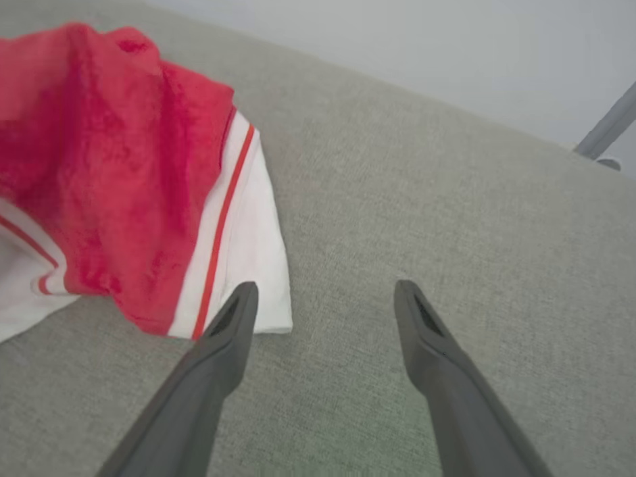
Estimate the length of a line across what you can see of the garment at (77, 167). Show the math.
Physical size ≈ 12.8 cm
Opposite edges: (67, 25), (87, 294)
Apparent size = sqrt((87 - 67)^2 + (294 - 25)^2) = 270 px
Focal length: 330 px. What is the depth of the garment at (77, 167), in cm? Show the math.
Distance = focal length * physical size / apparent size = 330 * 12.8 / 270 = 15.6 cm
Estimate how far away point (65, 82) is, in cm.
15.3
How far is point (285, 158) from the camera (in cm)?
23.5
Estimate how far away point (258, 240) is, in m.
0.174
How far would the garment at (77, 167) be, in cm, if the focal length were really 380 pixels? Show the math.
Distance = focal length * physical size / apparent size = 380 * 12.8 / 270 = 18.0 cm
